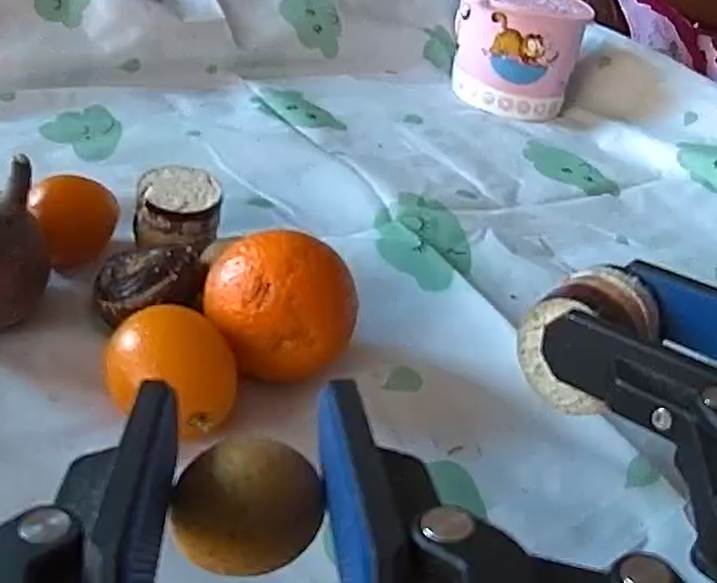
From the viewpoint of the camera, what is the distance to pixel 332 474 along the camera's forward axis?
104 mm

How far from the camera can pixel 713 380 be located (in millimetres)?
126

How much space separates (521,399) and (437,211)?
0.364 ft

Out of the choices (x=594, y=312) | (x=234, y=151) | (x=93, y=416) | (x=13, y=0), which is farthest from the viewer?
(x=13, y=0)

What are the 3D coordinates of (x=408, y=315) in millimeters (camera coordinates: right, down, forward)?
(18, 9, 242)

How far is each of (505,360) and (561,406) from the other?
6.6cm

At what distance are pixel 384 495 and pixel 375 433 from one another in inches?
4.23

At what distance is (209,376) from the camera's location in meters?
0.170

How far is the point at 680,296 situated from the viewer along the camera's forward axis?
16.5 centimetres

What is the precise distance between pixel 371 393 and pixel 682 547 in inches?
4.40

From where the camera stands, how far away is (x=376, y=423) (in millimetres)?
198

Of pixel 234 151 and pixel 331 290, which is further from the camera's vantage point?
pixel 234 151

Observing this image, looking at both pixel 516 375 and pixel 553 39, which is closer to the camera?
pixel 516 375

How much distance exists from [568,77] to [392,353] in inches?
12.10

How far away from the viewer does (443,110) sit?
0.426m

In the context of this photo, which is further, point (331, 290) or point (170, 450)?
point (331, 290)

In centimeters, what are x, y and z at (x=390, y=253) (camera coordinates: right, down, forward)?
(1.3, -1.5, 26.8)

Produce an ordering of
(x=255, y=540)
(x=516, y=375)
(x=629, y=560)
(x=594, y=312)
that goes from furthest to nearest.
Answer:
(x=516, y=375), (x=594, y=312), (x=255, y=540), (x=629, y=560)

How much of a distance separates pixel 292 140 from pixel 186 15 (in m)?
0.142

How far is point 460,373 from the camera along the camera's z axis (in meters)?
0.222

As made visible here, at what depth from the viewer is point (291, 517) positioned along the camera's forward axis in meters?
0.104

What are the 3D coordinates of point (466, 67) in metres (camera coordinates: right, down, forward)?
(0.080, -0.155, 0.443)

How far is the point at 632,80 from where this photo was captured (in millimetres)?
460
